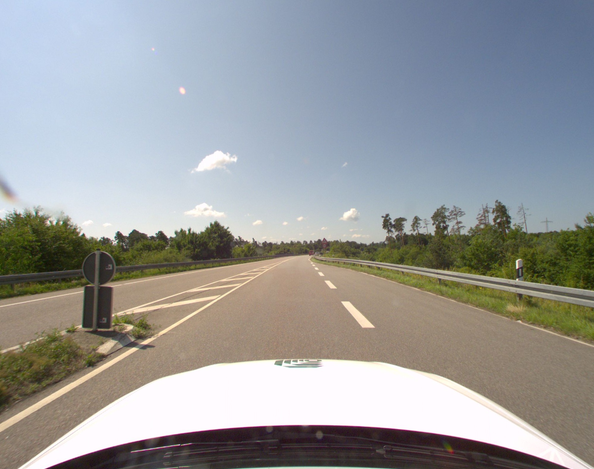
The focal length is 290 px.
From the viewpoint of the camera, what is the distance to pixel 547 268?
28.7 m

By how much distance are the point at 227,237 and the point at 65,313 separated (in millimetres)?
37903

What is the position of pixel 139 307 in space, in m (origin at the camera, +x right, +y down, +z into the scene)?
(-4.46, 2.03, 8.00)

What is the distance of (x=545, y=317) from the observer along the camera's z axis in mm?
5805

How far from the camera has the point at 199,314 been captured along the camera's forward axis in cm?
703

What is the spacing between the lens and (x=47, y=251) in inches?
593

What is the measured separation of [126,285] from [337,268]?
16.5 meters

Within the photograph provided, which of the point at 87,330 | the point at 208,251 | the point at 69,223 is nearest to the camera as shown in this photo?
the point at 87,330

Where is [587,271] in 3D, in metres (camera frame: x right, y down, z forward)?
(23.43, 3.00, 23.50)

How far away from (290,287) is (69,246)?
564 inches

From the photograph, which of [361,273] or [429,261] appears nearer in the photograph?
[361,273]

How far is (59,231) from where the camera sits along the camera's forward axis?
657 inches

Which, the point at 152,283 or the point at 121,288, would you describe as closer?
the point at 121,288

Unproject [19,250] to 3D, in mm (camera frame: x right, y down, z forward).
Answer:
(-13168, 777, 13572)

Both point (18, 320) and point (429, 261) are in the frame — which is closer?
point (18, 320)

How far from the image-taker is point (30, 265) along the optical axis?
44.9 feet

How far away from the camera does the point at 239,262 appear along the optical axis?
37.9 metres

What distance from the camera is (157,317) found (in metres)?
6.66

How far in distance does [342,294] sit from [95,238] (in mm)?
20749

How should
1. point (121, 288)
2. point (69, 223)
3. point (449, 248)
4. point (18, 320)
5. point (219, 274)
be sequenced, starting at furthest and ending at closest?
point (449, 248) → point (69, 223) → point (219, 274) → point (121, 288) → point (18, 320)

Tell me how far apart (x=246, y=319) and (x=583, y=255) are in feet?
101

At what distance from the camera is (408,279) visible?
13274 mm

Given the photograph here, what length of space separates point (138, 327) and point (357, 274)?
604 inches
